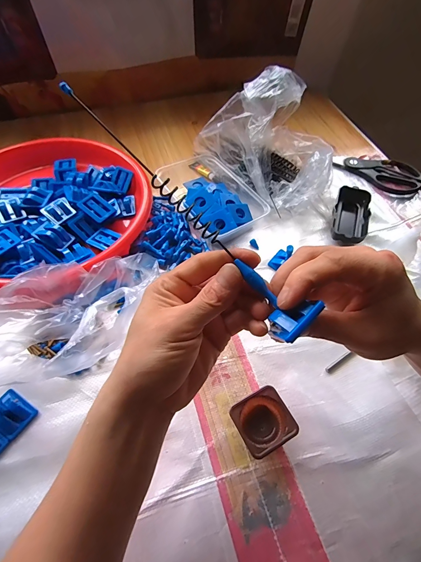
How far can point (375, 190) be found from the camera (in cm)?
53.4

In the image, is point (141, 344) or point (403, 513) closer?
point (141, 344)

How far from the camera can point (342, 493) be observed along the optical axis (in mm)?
284

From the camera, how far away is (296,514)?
0.273 meters

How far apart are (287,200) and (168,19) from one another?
1.495ft

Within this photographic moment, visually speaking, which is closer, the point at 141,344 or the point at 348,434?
the point at 141,344

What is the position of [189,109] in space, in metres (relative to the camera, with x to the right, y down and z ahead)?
(-0.045, -0.373, 0.676)

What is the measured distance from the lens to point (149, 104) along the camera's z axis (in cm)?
69.4

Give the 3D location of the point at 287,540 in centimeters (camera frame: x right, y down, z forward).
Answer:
(6.8, 23.1, 26.1)

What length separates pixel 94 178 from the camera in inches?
20.07

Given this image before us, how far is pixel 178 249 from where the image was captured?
17.25 inches

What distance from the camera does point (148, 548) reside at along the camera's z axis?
263 millimetres

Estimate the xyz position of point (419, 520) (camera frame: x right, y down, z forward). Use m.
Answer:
(0.195, 0.223, 0.269)

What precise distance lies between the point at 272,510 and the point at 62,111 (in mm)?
783

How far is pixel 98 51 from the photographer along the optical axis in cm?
64.1

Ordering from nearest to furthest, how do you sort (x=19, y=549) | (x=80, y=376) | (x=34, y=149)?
(x=19, y=549)
(x=80, y=376)
(x=34, y=149)

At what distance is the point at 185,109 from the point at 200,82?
0.257 feet

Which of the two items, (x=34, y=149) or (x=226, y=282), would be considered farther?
(x=34, y=149)

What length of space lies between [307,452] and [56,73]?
77.6cm

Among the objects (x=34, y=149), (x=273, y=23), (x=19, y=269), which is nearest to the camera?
(x=19, y=269)

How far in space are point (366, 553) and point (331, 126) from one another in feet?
2.282

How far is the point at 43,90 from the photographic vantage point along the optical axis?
2.090 feet

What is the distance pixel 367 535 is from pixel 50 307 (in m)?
0.397
